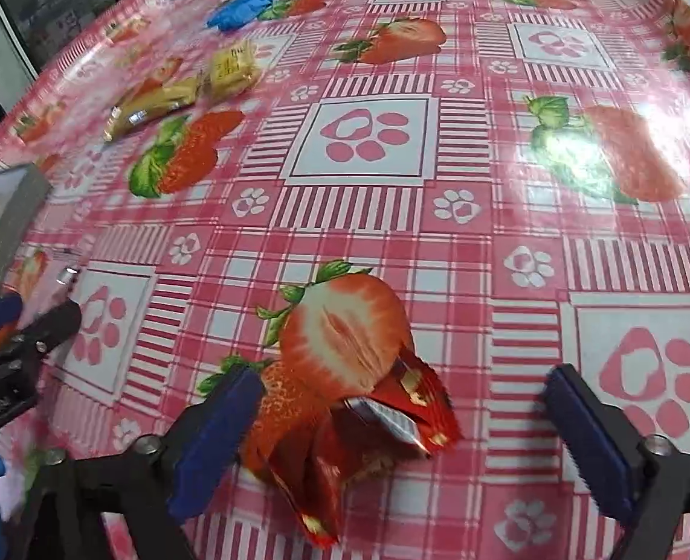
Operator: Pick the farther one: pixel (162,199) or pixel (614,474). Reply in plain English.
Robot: Pixel (162,199) sits farther back.
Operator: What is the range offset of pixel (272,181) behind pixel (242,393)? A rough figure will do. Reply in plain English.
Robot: I'd say 75 mm.
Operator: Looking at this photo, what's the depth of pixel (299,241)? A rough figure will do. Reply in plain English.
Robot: Its depth is about 158 mm.
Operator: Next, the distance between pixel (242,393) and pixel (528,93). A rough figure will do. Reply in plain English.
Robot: Around 205 mm.
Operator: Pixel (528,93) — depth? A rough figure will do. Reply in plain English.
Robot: Maybe 174 mm.
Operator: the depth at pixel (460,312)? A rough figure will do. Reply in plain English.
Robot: Maybe 126 mm.
